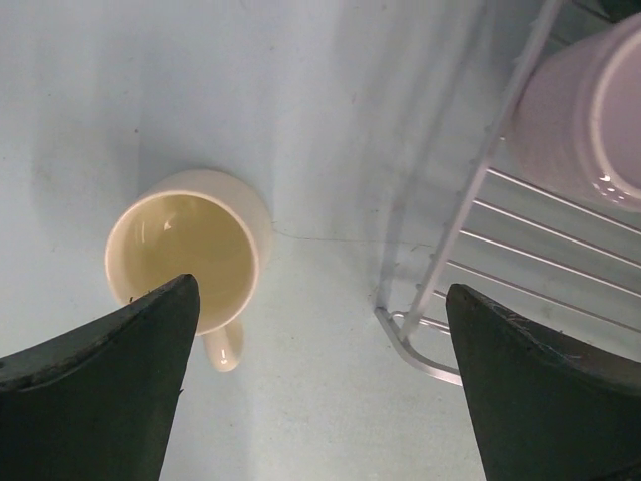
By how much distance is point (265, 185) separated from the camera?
1.092ft

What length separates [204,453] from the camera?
0.381m

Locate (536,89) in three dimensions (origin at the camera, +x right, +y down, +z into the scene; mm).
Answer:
(128, -89, 252)

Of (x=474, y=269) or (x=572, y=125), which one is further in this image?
(x=474, y=269)

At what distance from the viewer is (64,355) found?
0.273 feet

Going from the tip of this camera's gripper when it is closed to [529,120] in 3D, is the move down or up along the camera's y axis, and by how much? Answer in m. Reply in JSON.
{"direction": "up", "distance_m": 0.090}

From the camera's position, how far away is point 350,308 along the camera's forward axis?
361 millimetres

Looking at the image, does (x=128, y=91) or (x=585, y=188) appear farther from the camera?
(x=128, y=91)

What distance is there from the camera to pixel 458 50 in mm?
322

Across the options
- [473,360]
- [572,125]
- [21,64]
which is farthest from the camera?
[21,64]

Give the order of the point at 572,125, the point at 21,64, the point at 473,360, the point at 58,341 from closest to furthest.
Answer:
the point at 58,341
the point at 473,360
the point at 572,125
the point at 21,64

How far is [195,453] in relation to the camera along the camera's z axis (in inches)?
14.97

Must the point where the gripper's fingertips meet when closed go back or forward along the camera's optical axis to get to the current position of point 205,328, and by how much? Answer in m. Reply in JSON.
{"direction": "forward", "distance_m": 0.115}

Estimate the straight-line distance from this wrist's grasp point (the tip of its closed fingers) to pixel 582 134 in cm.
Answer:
16.2

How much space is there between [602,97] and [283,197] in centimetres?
21.3

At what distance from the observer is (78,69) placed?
30.4 centimetres

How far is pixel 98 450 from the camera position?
0.281 feet

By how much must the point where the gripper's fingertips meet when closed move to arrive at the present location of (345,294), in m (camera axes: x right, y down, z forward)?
(0.020, 0.026, 0.208)

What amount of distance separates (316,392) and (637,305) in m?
0.301

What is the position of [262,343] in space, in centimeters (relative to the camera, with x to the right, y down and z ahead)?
(-4.8, 8.6, 36.2)

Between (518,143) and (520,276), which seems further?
(520,276)

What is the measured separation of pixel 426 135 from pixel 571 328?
22.2 centimetres

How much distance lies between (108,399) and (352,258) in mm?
272

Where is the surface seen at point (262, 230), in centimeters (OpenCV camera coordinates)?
(-4.0, -0.7, 30.3)

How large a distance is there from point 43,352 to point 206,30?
279mm

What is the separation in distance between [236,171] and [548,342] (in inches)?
10.76

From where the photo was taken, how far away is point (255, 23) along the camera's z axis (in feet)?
1.005
